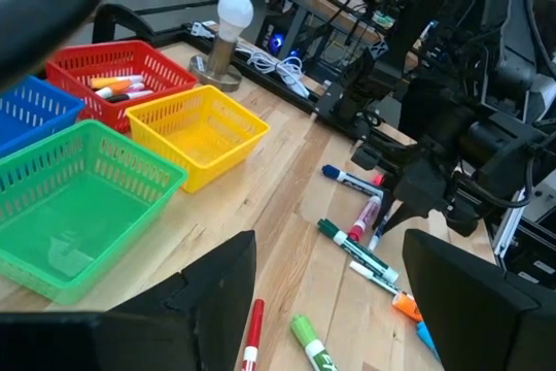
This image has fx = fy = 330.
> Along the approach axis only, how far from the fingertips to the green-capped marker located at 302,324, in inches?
6.1 in
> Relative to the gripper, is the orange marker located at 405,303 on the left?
no
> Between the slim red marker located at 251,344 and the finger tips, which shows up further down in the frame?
the slim red marker located at 251,344
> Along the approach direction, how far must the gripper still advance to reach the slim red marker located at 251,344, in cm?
12.4 cm
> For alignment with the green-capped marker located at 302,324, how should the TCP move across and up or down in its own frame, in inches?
left 0.4 in; down 6.7 in
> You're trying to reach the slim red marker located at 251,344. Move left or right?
left
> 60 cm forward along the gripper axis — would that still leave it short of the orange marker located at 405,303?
no
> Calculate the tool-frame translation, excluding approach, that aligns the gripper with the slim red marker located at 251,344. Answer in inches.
left 2.1 in; down 6.5 in
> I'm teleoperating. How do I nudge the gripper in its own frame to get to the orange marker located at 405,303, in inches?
right 4.4 in; down 8.2 in; forward 9.1 in
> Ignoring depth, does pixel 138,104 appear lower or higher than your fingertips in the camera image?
higher
